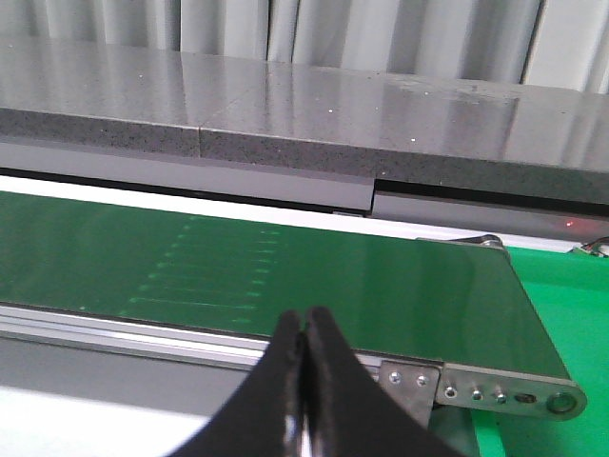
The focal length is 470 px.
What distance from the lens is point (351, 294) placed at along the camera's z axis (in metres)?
0.33

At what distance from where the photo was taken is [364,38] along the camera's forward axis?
3.612 ft

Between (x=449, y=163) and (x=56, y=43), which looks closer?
(x=449, y=163)

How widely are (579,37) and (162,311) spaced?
1.11 m

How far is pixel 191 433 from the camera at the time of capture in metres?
0.31

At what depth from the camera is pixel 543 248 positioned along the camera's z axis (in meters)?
0.57

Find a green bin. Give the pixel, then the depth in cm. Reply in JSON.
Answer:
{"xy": [562, 325], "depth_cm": 43.2}

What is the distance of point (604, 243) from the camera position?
1.862ft

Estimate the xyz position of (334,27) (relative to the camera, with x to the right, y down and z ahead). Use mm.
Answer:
(78, -451, 1117)

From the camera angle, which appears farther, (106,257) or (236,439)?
(106,257)

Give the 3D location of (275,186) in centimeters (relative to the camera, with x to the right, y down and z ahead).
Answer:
(-3.4, -4.1, 61.5)

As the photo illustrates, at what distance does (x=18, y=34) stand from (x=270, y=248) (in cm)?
114.5

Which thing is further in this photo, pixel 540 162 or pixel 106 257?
pixel 540 162

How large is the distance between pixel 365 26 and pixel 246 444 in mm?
1142

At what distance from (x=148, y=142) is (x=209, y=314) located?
36.0 cm

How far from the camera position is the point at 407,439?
6.3 centimetres

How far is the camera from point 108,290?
314mm

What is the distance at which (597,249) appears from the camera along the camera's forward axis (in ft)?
1.79
